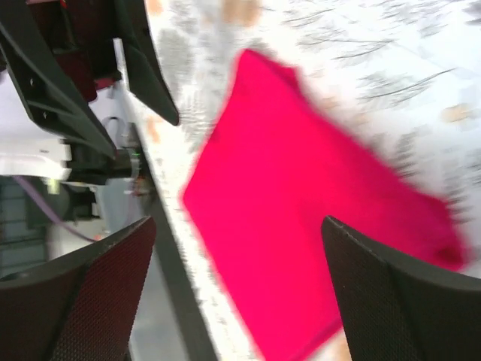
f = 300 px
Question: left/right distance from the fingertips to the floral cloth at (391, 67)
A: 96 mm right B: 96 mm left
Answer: A

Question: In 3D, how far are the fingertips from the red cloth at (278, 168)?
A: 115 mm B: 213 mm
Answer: A

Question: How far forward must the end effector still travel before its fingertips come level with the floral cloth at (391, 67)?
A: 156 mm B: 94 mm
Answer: B

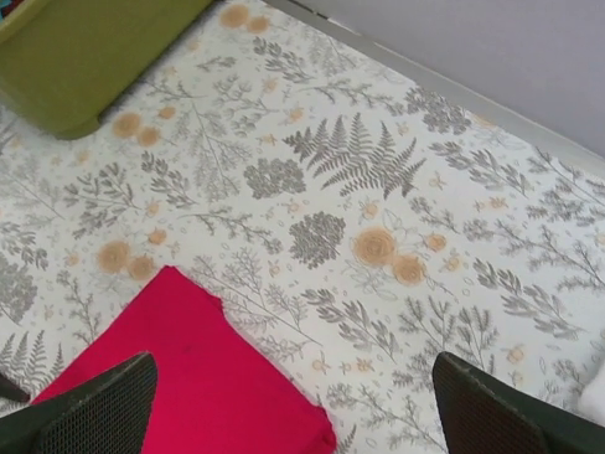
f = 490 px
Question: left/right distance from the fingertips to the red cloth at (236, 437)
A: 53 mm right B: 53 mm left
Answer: B

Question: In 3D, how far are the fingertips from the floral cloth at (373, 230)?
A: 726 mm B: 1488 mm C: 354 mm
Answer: C

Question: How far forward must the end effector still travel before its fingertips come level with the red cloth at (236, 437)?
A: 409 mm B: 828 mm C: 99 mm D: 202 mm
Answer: C

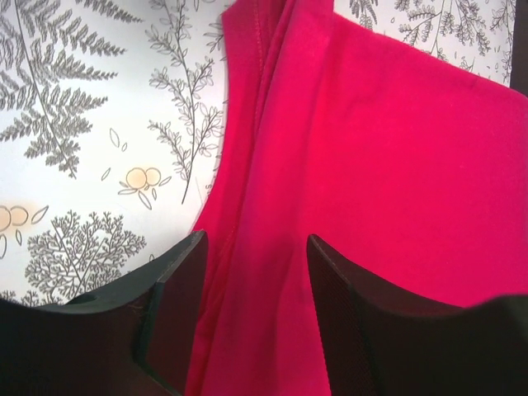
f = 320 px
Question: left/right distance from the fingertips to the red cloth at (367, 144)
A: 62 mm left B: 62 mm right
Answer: B

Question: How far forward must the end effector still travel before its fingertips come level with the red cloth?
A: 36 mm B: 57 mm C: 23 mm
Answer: B

